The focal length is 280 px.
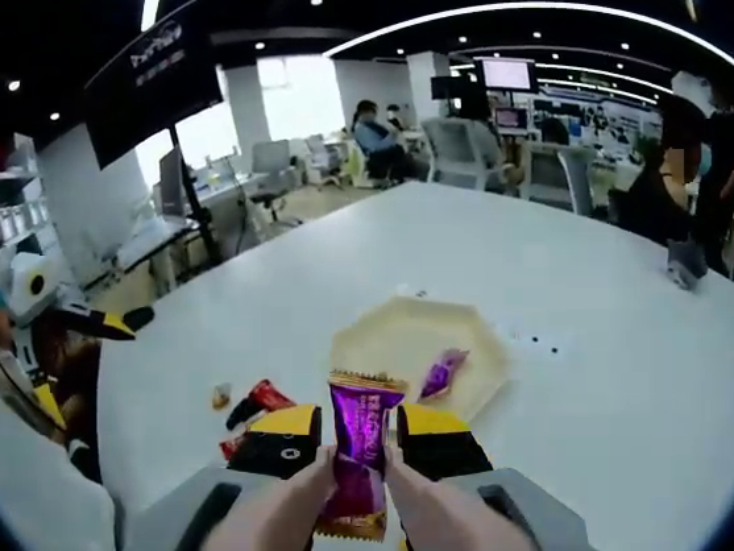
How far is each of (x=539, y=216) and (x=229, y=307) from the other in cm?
80.1

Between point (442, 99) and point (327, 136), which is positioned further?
point (327, 136)

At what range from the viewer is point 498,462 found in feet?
0.668

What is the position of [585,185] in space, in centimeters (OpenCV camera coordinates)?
(88.1, -36.2, 82.5)

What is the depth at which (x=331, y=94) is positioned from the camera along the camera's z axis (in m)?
4.778

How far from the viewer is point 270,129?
14.224ft

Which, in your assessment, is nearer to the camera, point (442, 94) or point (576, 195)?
point (576, 195)

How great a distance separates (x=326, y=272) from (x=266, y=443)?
19.38 inches

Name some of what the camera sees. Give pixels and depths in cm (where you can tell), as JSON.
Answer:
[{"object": "table", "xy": [620, 346]}, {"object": "purple candy packet", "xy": [361, 458], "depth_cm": 8.8}, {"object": "tray", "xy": [395, 339], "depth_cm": 36.5}]

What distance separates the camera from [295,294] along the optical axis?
1.646ft

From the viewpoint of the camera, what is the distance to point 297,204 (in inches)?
149.90

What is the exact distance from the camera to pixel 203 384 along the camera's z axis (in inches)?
13.09

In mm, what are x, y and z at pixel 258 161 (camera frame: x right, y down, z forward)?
(-1176, -1251, 2716)

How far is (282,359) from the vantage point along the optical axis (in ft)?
1.204

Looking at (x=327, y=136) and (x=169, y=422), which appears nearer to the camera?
(x=169, y=422)

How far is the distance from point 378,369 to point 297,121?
211.52 inches

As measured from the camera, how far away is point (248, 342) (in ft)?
1.325

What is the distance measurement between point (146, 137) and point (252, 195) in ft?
6.382
